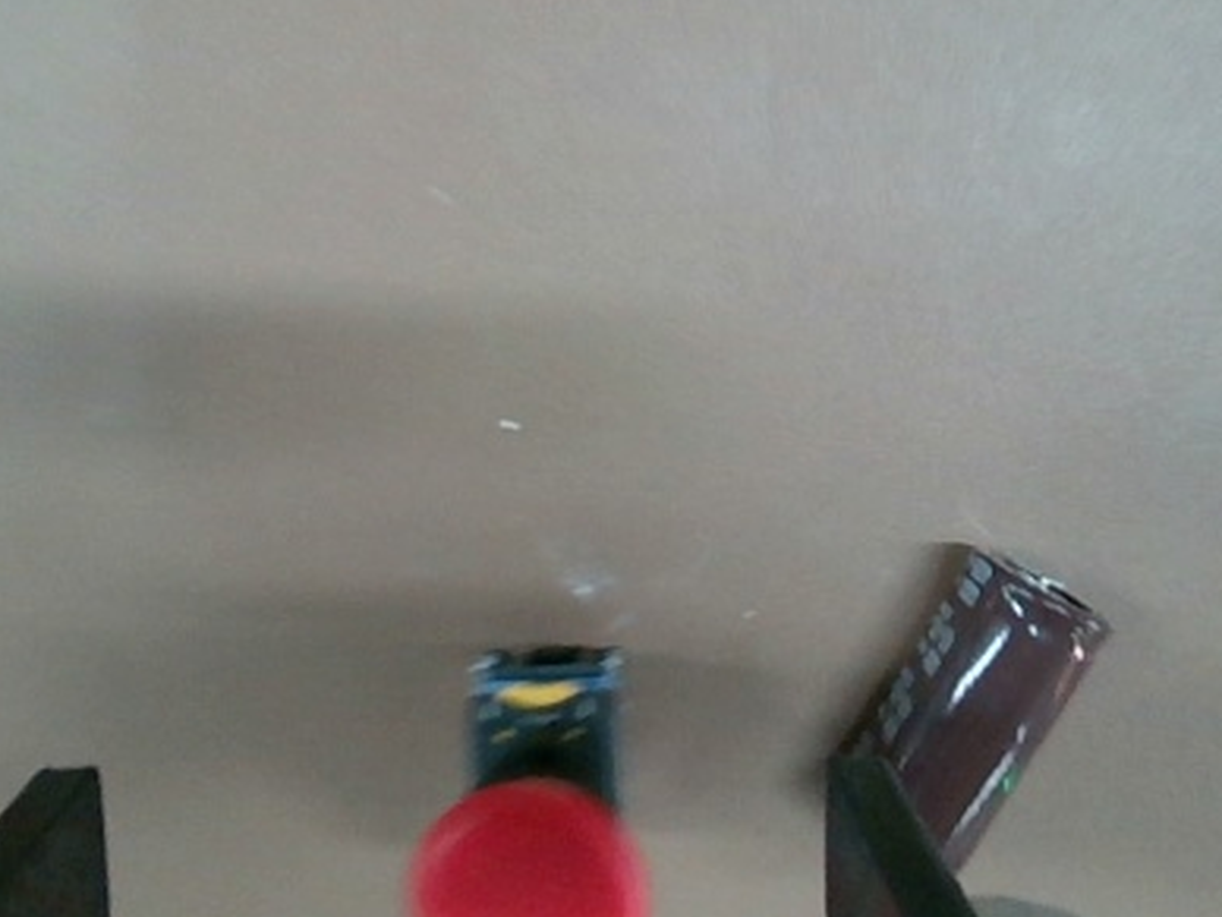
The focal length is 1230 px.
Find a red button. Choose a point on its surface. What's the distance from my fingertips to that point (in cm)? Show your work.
Where the fingertips would meet: pixel (471, 790), depth ≈ 16.4 cm
Red button: pixel (527, 874), depth ≈ 19.4 cm
Ahead = object depth − fingertip depth = 19.4 − 16.4 = 3.0 cm
Right of the fingertips ≈ 0.7 cm
Down from the fingertips ≈ 2.5 cm
Total distance = √(ahead² + right² + down²) = √(3.0² + 0.7² + 2.5²) = 4.0 cm
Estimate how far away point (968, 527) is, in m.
0.259
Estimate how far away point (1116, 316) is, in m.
0.253
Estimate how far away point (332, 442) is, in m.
0.265
